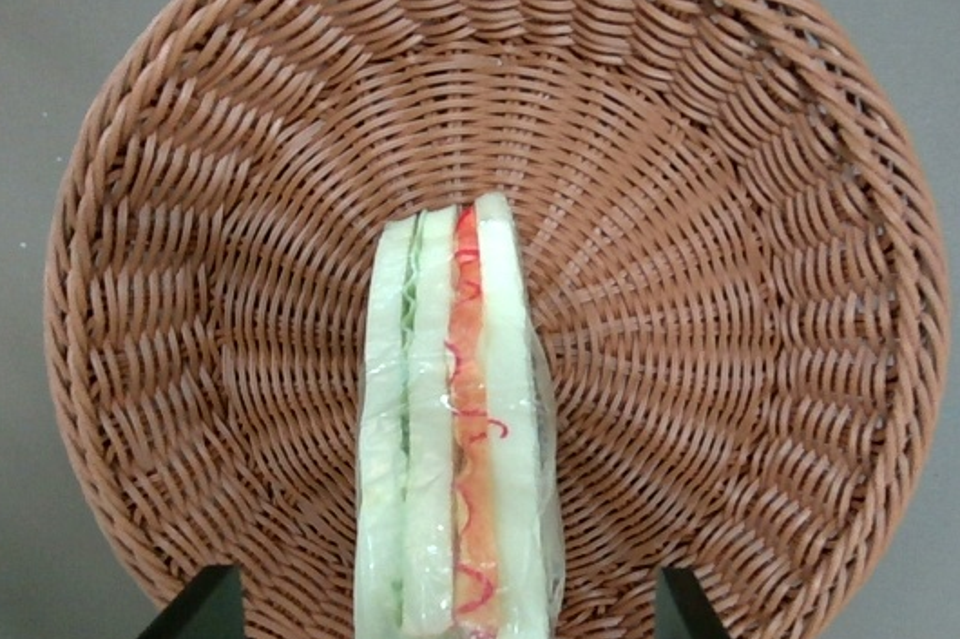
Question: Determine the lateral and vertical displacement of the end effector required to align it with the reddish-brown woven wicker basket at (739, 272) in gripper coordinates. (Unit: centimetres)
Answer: 9.8 cm to the right, 6.6 cm up.

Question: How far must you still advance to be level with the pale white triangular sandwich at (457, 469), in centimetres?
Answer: 2.7 cm.

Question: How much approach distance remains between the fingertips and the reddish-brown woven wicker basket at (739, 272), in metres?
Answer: 0.105 m.

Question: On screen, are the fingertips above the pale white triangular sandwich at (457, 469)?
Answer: No.

